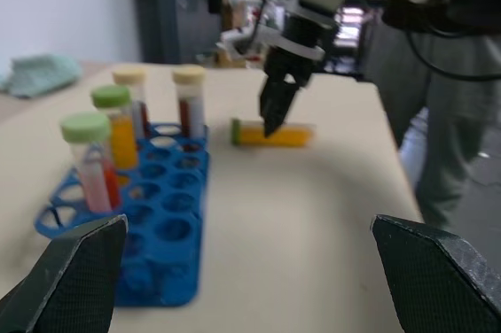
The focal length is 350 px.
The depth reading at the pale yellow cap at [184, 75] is 356 mm.
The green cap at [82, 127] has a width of 32 mm.
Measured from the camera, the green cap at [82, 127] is 240 mm away.
